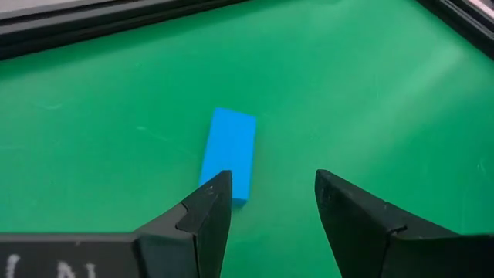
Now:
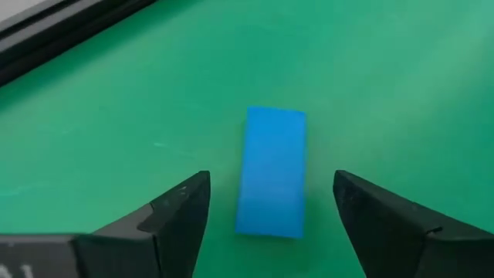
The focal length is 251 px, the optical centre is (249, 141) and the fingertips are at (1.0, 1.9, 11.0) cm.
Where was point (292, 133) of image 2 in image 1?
[247, 130]
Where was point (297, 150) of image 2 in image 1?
[249, 142]
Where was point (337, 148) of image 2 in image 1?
[278, 149]
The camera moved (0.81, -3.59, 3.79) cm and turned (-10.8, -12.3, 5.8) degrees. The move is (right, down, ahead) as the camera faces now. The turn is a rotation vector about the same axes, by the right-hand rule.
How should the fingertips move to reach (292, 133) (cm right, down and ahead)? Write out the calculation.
In image 1: (247, 130)
Lens distortion: small
Corrected for the turn = (247, 130) rotated by (10.8, 12.3, -5.8) degrees = (299, 78)
Parallax in y = 78 − 133 = -55 px
Pixels from centre = 78 − 141 = -63 px
Depth = (focal length × move down − pixels from centre × move ahead) ÷ parallax = (251 × (-3.59) − (-63) × 3.79) ÷ (-55) = (-901.09 − (-238.77)) ÷ (-55) = -662.32 ÷ (-55) = 12.0 cm
Right of the camera = (x − centre x) × depth ÷ focal length = (292 − 249) × 12.0 ÷ 251 = 2.1 cm
Down from the camera = (y − centre y) × depth ÷ focal length = (133 − 141) × 12.0 ÷ 251 = -0.4 cm
From the fingertips = (right, down, depth) − fingertips = (2.1, -0.4, 12.0) − (1.0, 1.9, 11.0) = (1.1, -2.3, 1.0) cm
Between the fingers? no
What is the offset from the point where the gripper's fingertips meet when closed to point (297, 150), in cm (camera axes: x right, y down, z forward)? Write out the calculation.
In image 1: (249, 142)
Lens distortion: small
Corrected for the turn = (249, 142) rotated by (10.8, 12.3, -5.8) degrees = (302, 91)
Parallax in y = 91 − 150 = -59 px
Pixels from centre = 91 − 141 = -50 px
Depth = (focal length × move down − pixels from centre × move ahead) ÷ parallax = (251 × (-3.59) − (-50) × 3.79) ÷ (-59) = (-901.09 − (-189.5)) ÷ (-59) = -711.59 ÷ (-59) = 12.1 cm
Right of the camera = (x − centre x) × depth ÷ focal length = (297 − 249) × 12.1 ÷ 251 = 2.3 cm
Down from the camera = (y − centre y) × depth ÷ focal length = (150 − 141) × 12.1 ÷ 251 = 0.4 cm
From the fingertips = (right, down, depth) − fingertips = (2.3, 0.4, 12.1) − (1.0, 1.9, 11.0) = (1.3, -1.5, 1.1) cm
Between the fingers? no
